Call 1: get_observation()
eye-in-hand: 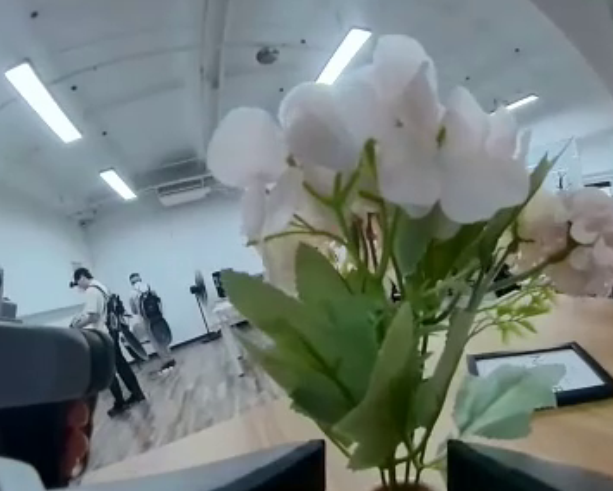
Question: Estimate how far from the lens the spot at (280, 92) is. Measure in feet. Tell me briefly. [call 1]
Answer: 12.6 feet, roughly.

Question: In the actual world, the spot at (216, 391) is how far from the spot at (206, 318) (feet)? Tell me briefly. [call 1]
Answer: 9.6 feet

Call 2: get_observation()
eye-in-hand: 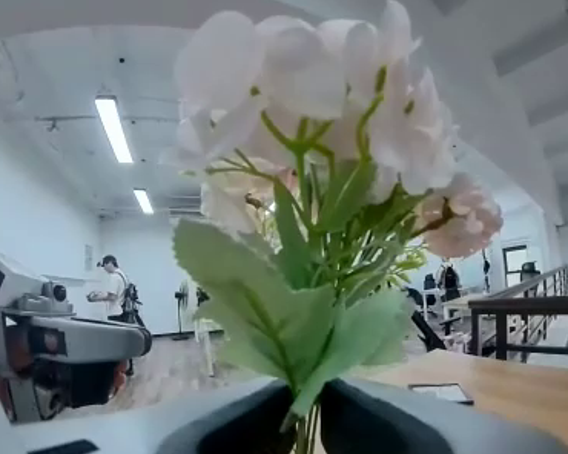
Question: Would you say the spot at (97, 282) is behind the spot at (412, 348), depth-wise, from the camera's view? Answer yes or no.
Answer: Yes

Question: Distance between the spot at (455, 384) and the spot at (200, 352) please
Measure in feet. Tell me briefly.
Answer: About 13.6 feet, straight-line.

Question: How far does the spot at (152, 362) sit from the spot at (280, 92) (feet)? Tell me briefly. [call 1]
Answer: Around 14.7 feet, point to point.

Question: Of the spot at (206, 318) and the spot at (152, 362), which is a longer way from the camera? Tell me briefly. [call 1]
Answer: Farther: the spot at (206, 318)

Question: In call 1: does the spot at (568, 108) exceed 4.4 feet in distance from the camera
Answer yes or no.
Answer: Yes

